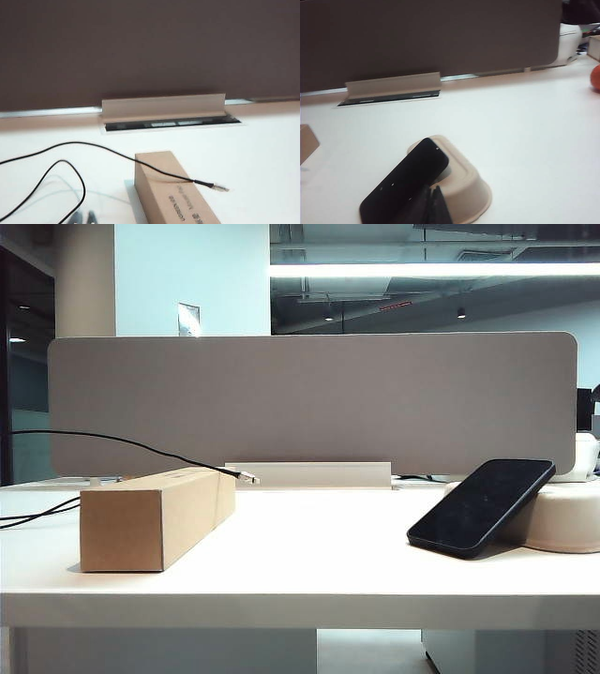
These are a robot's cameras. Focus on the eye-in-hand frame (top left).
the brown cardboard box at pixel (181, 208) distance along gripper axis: 192 mm
